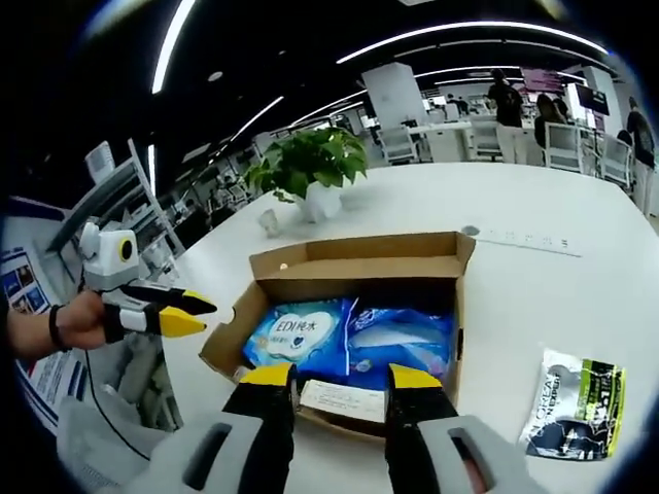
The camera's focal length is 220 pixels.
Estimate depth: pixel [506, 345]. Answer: 18.6 centimetres.
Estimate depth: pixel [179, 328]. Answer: 16.9 centimetres.
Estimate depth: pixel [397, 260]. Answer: 33.3 centimetres.
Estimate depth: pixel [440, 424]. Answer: 4.8 centimetres.
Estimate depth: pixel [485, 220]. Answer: 38.8 centimetres.
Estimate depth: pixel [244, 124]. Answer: 444.1 centimetres.
